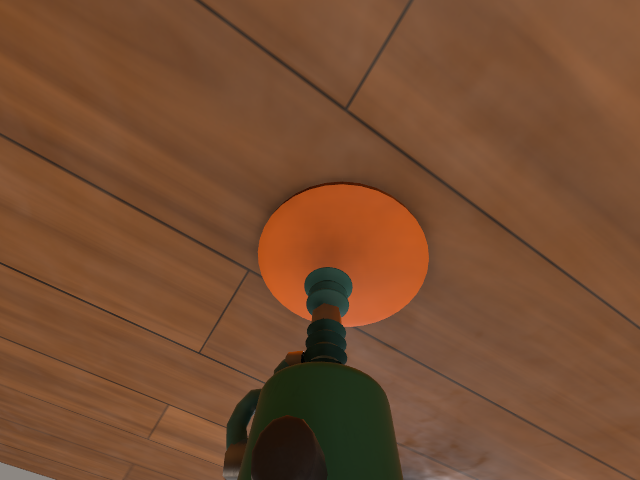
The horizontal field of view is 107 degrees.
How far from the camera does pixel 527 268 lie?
14.9 centimetres

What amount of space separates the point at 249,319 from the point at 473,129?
19.7cm

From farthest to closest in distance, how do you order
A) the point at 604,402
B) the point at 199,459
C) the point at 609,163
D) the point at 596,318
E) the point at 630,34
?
the point at 199,459
the point at 604,402
the point at 596,318
the point at 609,163
the point at 630,34

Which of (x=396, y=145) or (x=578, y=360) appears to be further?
(x=578, y=360)

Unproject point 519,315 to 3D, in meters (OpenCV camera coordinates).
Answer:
(0.140, 0.053, 0.167)

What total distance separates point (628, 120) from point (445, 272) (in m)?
0.107

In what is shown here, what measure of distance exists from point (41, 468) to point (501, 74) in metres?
0.863

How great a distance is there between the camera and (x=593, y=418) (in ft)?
0.699

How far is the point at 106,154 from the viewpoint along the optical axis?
0.141m

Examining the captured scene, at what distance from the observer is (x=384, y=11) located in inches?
3.90

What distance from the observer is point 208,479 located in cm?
38.7

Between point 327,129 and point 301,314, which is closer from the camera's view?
point 327,129

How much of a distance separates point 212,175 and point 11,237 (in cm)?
17.8

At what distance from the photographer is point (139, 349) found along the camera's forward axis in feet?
0.763

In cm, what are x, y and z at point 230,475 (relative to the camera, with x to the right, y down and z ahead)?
(-2.3, 6.1, 6.2)

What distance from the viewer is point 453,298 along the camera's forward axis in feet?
0.544

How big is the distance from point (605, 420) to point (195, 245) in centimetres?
38.0

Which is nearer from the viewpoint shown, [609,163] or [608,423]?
[609,163]

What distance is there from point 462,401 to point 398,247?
18.6 cm

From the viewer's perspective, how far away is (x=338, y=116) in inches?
4.70

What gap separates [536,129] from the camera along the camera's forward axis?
0.373ft

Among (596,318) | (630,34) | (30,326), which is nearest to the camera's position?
(630,34)

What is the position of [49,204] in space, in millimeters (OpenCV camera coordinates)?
(-185, -24, 162)
